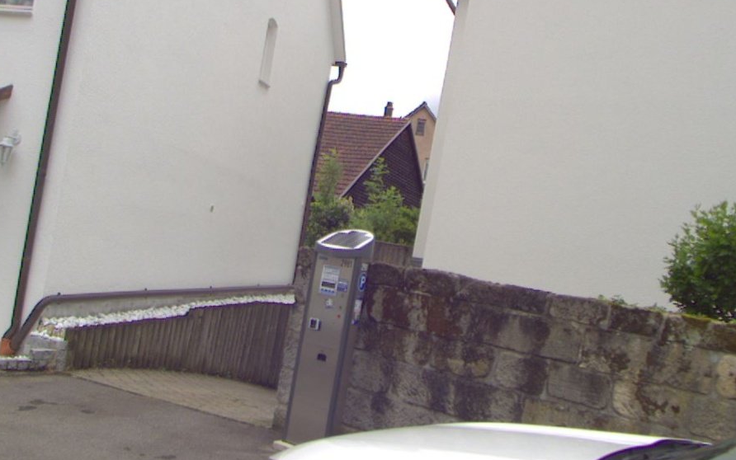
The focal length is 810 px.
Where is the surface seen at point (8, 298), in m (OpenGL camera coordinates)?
(-4.20, -0.77, -9.17)

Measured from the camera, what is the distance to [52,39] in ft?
30.7

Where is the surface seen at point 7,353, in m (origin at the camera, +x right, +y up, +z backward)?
(-4.11, -1.35, -8.92)

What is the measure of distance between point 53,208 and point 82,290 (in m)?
1.14

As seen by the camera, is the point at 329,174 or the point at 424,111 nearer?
the point at 329,174

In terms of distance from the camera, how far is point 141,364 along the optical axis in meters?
9.95

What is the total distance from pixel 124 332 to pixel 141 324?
38cm

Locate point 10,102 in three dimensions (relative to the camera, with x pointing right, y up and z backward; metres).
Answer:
(-4.26, 1.45, -9.45)

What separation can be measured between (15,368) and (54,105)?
114 inches

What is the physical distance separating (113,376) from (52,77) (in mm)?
3400

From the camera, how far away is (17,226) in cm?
921

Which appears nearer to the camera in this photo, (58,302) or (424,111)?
(58,302)

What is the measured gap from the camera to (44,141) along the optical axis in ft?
30.0

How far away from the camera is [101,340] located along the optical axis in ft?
29.9

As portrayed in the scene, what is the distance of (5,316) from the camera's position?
360 inches

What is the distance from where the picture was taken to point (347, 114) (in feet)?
110

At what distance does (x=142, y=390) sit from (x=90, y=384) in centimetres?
54

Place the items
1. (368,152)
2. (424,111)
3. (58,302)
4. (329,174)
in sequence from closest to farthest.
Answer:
(58,302)
(329,174)
(368,152)
(424,111)

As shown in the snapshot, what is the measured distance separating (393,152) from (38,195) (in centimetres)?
2340

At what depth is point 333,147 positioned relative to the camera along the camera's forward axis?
3101cm

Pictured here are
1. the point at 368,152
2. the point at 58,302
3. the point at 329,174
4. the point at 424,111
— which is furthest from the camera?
the point at 424,111

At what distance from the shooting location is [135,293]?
35.2 ft
